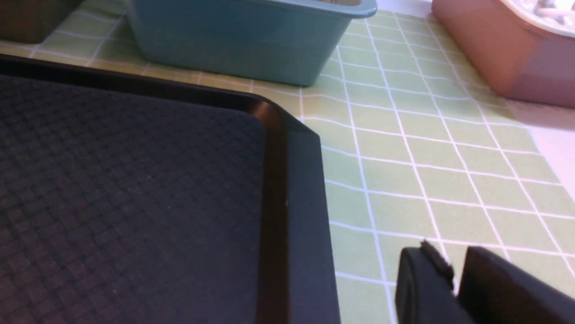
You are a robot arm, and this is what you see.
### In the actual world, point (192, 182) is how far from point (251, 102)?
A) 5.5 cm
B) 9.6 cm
B

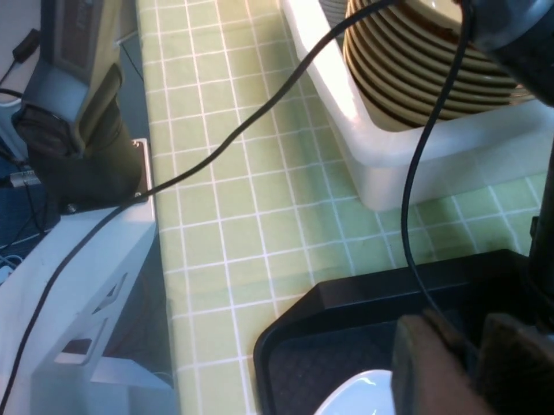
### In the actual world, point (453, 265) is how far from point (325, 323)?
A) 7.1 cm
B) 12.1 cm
B

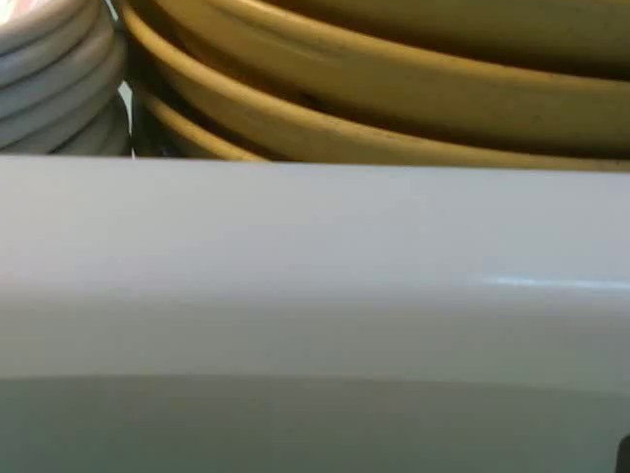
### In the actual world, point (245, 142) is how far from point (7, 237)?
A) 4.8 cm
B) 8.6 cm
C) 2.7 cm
B

